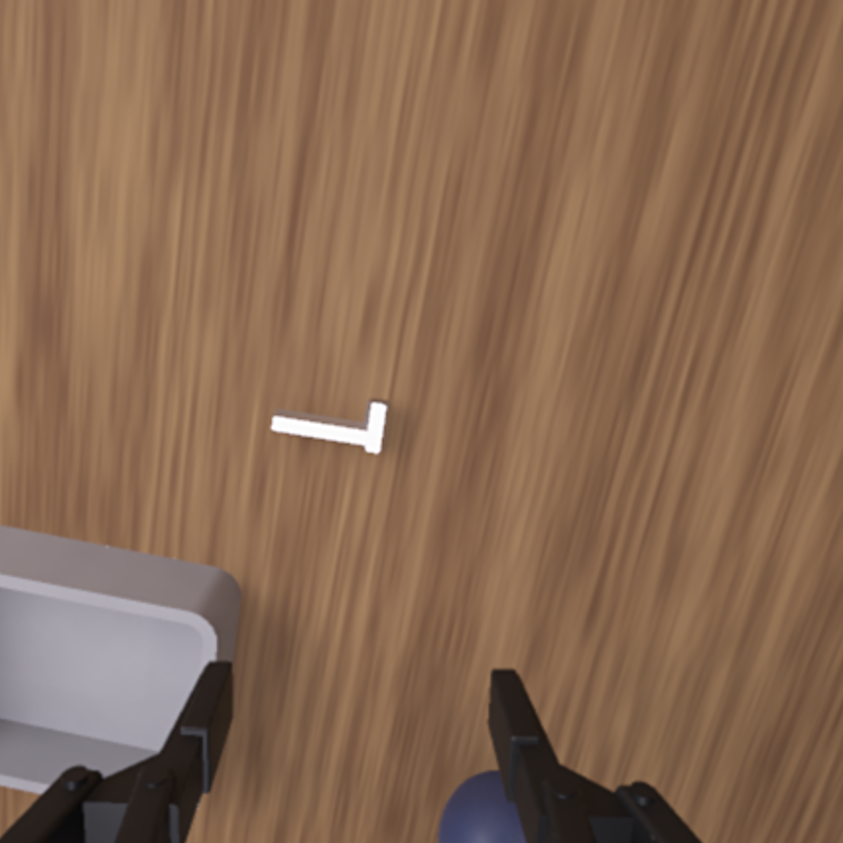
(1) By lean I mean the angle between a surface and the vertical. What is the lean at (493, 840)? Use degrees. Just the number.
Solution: 40
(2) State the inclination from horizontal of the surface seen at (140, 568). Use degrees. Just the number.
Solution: 90
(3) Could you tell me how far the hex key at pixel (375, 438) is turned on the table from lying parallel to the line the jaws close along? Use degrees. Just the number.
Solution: 6
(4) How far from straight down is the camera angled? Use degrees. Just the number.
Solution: 17
